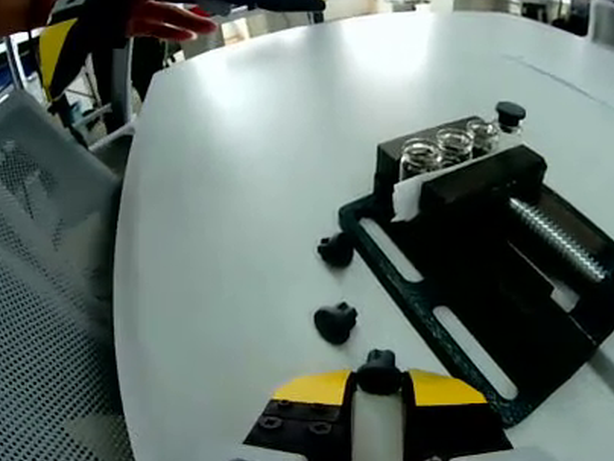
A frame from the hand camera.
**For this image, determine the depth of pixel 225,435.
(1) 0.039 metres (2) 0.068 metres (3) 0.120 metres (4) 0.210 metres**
(3)

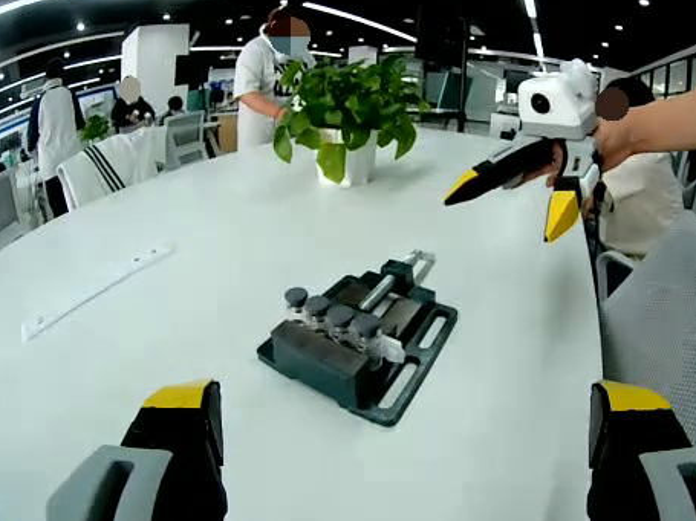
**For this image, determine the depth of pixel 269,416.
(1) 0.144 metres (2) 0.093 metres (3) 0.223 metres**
(3)

